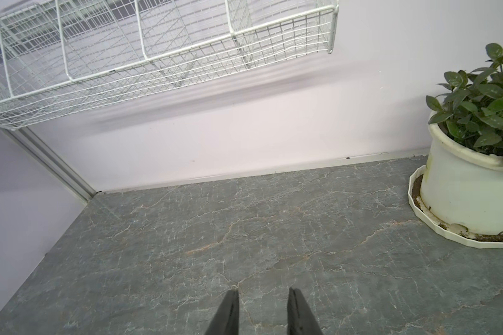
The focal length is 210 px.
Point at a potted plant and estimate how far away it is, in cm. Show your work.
Pixel: (492, 173)
Edges: (489, 43), (489, 234)
Span in the image = 234 − 43 = 191 px
Actual span ≈ 23.7 cm
Distance from the camera = focal length × actual span / span in the image = 210 × 23.7 / 191 = 26.1 cm
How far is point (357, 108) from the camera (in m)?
0.446
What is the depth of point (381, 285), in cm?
30.6
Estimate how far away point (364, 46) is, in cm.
37.4
